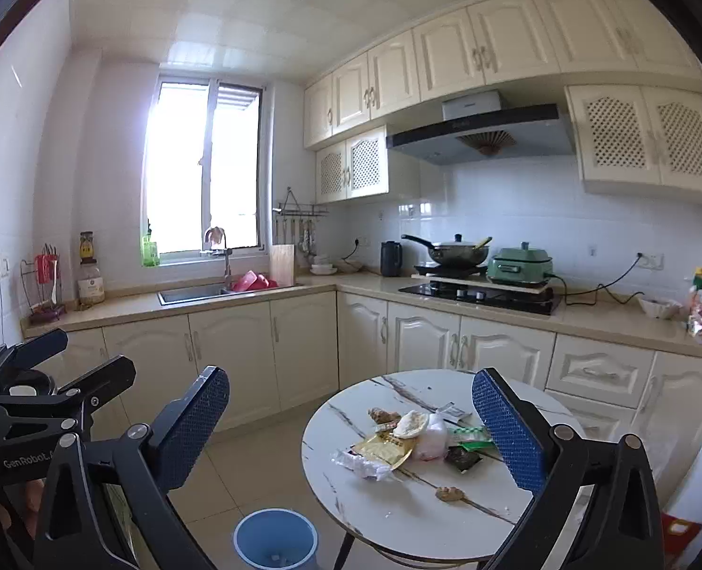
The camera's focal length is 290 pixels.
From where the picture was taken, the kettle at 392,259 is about 73.1 inches away.
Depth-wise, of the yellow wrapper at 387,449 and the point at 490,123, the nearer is the yellow wrapper at 387,449.
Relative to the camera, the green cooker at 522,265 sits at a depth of 37.3 inches.
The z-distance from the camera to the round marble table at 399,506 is 12.0 inches.
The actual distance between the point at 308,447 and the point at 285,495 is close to 33.3 inches.
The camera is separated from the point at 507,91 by 35.8 inches.
